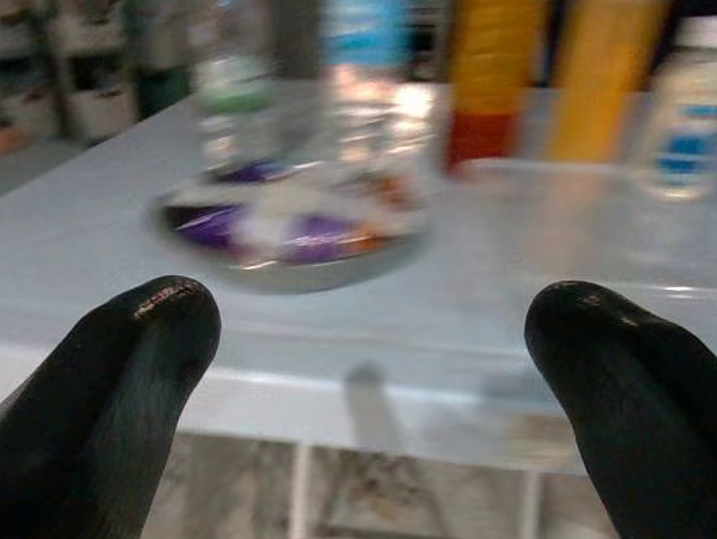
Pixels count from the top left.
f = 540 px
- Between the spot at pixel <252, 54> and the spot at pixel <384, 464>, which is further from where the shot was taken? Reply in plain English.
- I'd go with the spot at pixel <384, 464>.
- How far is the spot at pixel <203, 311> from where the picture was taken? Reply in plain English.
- That's 96 millimeters.
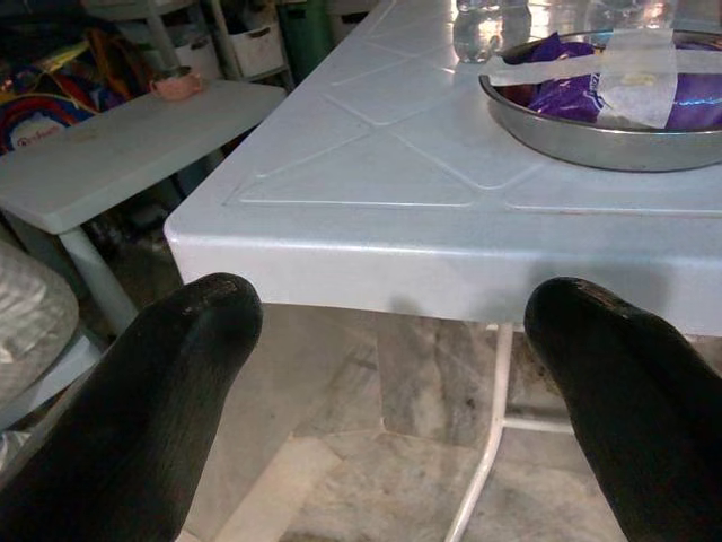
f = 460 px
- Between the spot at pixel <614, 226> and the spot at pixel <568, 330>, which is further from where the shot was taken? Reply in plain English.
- I'd go with the spot at pixel <614, 226>.
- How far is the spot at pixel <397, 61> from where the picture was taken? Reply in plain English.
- That's 442 millimeters.
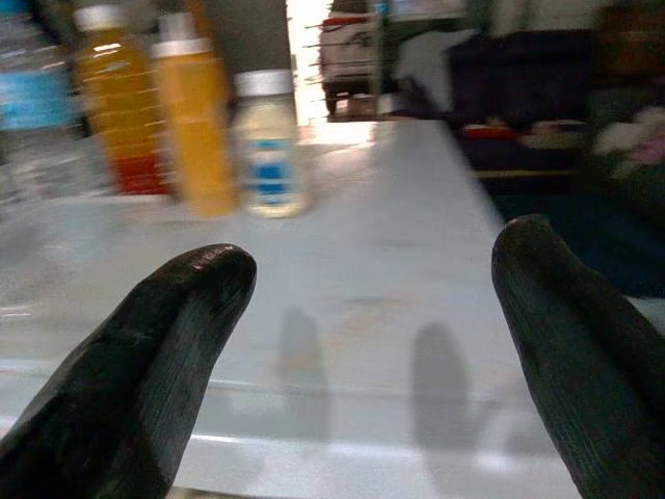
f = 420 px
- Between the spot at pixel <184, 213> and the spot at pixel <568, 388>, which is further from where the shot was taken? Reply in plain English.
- I'd go with the spot at pixel <184, 213>.
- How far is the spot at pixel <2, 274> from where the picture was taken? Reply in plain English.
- That's 319 millimeters.
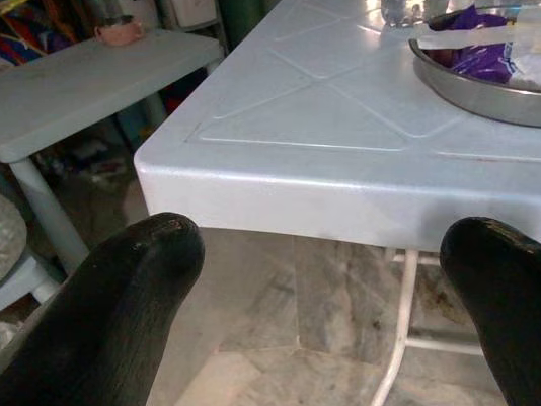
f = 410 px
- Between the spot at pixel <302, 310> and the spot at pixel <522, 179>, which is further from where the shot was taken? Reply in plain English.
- I'd go with the spot at pixel <302, 310>.
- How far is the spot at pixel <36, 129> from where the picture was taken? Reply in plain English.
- That's 906 millimeters.
